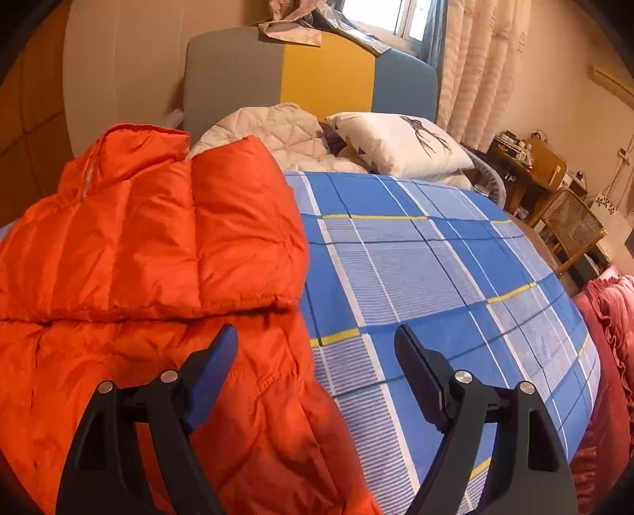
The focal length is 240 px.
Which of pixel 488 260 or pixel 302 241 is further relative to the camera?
pixel 488 260

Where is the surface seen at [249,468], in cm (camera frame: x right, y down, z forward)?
(-3.4, 10.3, 8.9)

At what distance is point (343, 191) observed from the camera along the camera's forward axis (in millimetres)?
359

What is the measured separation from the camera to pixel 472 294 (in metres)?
0.25

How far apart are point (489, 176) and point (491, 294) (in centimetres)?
80.0

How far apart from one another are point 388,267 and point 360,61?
96.9 cm

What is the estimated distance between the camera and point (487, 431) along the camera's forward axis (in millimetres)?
138

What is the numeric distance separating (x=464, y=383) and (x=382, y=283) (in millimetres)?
181

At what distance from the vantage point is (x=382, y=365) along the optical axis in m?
0.18

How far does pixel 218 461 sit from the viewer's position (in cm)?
8.9

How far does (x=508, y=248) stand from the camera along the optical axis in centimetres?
34.6

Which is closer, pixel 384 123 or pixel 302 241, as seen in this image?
pixel 302 241

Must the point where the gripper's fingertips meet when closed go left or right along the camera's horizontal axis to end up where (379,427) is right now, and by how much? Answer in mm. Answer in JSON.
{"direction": "right", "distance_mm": 45}

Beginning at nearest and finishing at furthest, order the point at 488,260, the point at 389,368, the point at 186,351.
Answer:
the point at 186,351 < the point at 389,368 < the point at 488,260

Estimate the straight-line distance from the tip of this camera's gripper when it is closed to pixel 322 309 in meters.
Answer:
0.08

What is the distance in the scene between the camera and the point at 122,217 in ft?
0.54

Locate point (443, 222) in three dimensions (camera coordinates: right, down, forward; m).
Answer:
(0.204, -0.069, 0.350)

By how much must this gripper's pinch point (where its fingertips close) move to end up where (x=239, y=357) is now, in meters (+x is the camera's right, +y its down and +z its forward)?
(-0.048, 0.020, 0.008)

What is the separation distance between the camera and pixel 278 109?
702mm

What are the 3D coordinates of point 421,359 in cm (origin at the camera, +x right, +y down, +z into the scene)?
(4.0, 3.6, 8.2)

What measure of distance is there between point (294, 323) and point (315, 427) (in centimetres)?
7.4

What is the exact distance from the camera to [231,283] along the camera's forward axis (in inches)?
5.94

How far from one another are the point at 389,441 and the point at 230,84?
3.384 feet

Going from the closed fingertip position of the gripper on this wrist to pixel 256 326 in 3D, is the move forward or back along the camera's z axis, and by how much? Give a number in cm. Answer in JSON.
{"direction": "forward", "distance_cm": 2.7}

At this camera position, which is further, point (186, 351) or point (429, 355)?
point (186, 351)

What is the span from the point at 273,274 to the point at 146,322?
0.327 ft

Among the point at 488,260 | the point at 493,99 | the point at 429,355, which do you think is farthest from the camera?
the point at 493,99
